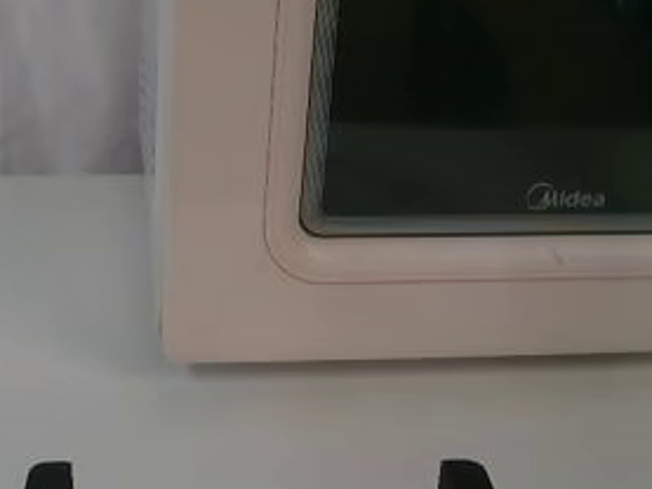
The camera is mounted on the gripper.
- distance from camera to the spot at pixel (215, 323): 384 mm.
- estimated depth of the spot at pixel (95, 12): 624 mm.
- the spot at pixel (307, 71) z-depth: 345 mm.
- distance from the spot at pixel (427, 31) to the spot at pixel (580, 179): 98 mm.
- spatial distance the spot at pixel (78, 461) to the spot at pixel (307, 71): 170 mm.
